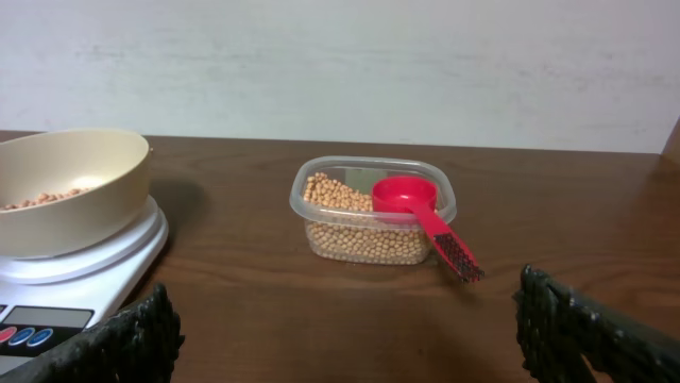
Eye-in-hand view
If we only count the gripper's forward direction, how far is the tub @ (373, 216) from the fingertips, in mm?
Looks like 194 millimeters.
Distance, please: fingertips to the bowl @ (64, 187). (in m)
Close to 0.415 meters.
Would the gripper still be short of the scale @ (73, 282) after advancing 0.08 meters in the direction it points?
yes
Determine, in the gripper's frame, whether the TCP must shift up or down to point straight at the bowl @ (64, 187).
In the gripper's frame, pointing straight at the bowl @ (64, 187) requires the gripper to move down.
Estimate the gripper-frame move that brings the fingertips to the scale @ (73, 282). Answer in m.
Go 0.227 meters left, 0.123 meters down and 0.160 meters forward.
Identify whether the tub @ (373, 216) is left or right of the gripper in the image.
Right, I think.
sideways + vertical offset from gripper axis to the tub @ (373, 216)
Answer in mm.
The in-plane displacement from the gripper axis to the tub @ (373, 216) amounts to 31 millimeters right and 76 millimeters down.
